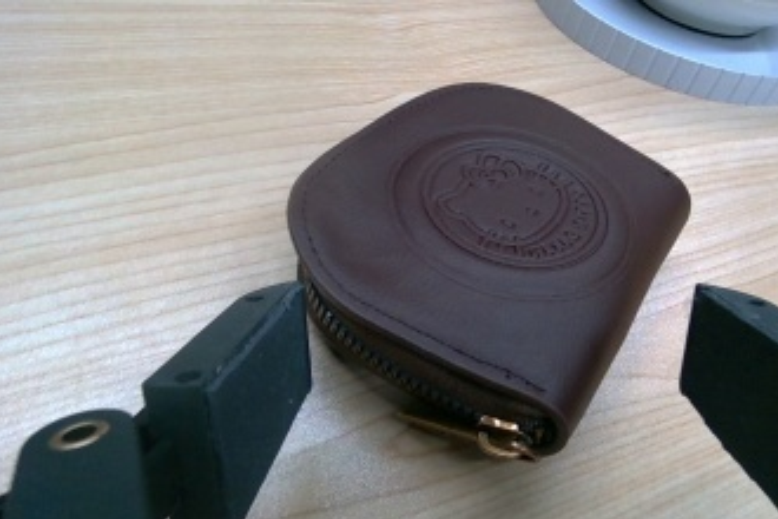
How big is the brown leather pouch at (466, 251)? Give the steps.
Real span ≈ 8.5 cm
Endpoints: (310, 168), (624, 335)
Span in pixels = √((624 - 310)² + (335 - 168)²) = 356 px
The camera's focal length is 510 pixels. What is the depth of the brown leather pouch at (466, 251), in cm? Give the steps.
Depth = focal length · real span / span in pixels = 510 · 8.5 / 356 = 12.2 cm
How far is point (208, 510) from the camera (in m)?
0.066
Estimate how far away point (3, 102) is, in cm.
16.3
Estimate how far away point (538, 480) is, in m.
0.121
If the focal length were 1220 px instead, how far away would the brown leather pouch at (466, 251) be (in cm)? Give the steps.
Depth = focal length · real span / span in pixels = 1220 · 8.5 / 356 = 29.1 cm
